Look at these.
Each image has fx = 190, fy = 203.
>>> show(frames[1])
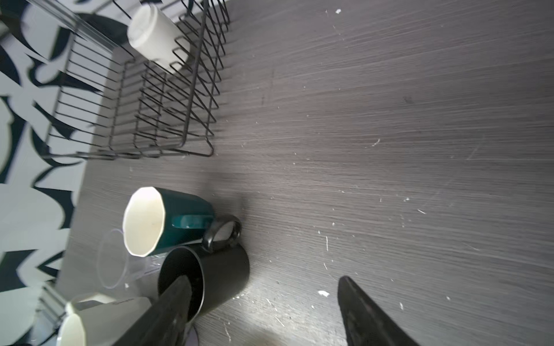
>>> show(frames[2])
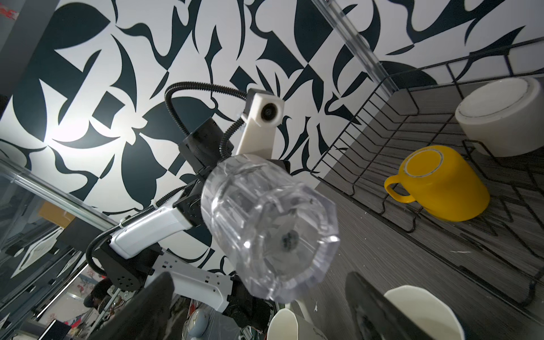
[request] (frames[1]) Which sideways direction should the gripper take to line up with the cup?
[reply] left
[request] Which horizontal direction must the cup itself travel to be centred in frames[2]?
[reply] left
